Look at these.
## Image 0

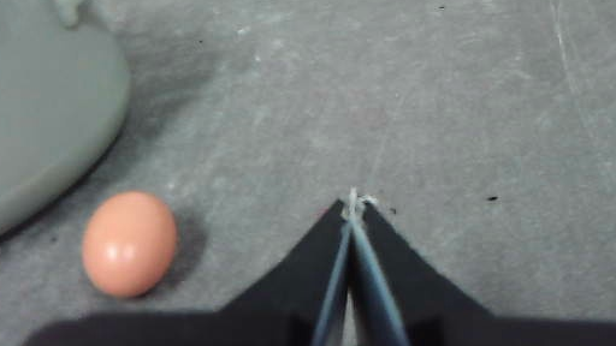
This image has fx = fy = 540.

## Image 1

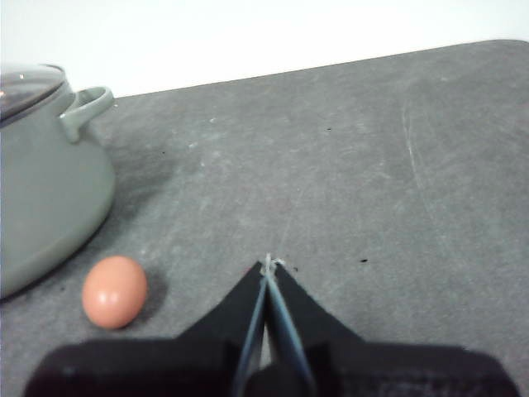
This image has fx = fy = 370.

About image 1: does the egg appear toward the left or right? Left.
